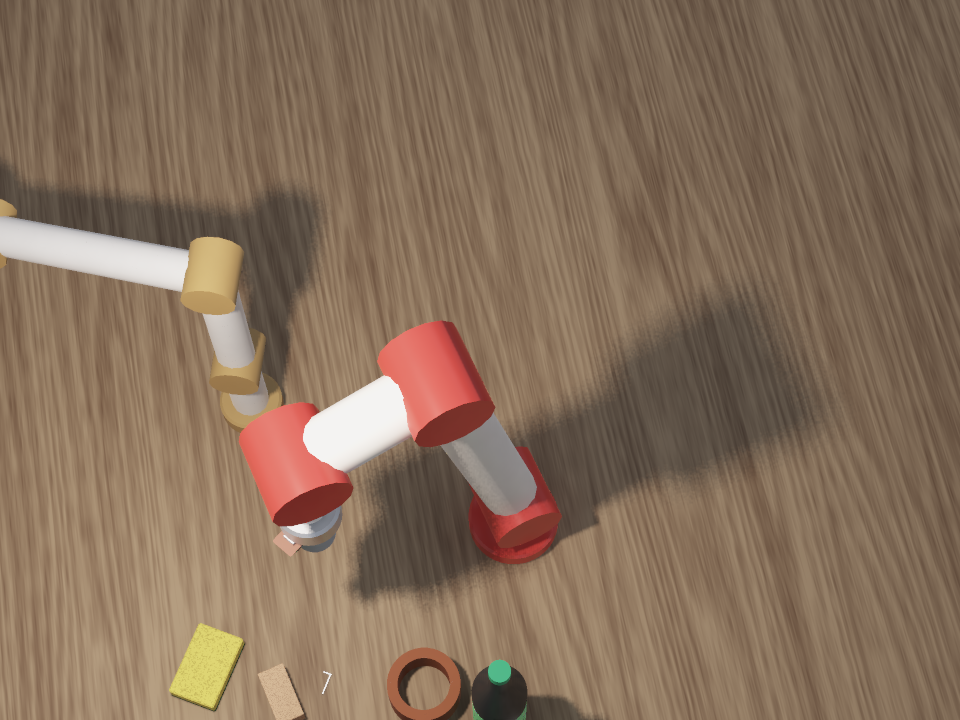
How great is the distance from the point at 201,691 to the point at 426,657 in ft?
1.088

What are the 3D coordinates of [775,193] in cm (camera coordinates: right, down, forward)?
(48.9, -27.6, 293.0)

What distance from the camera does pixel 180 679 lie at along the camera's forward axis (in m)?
2.584

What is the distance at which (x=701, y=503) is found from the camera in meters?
2.714

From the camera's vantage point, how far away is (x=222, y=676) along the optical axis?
2.585 meters

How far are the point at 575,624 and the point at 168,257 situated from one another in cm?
81.9

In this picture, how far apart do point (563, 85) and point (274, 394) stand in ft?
2.445

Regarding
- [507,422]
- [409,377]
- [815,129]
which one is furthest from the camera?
[815,129]

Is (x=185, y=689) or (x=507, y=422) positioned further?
(x=507, y=422)

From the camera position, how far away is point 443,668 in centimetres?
257.8

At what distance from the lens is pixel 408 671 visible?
260.9 cm

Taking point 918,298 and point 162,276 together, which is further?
point 918,298

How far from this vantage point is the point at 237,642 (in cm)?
260.5

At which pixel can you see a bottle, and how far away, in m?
[499,693], 2.355 m

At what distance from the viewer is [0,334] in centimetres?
284.0

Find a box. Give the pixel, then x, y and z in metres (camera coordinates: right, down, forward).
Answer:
(281,694), at (-0.288, 0.486, 2.571)

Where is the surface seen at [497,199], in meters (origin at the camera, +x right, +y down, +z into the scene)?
(0.029, -0.266, 2.931)

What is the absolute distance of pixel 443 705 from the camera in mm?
2544

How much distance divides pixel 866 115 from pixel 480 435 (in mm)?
1140
